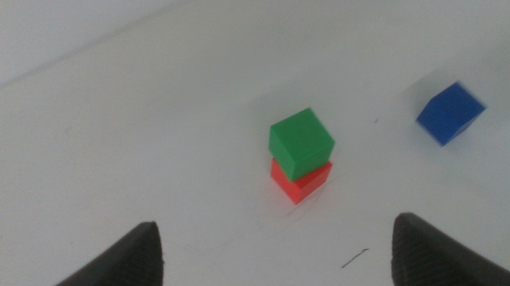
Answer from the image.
The lateral shift required before the jaws line up with the blue cube is 21.5 cm to the right.
The forward offset of the blue cube from the gripper's fingertips along the tool axis is 33.6 cm.
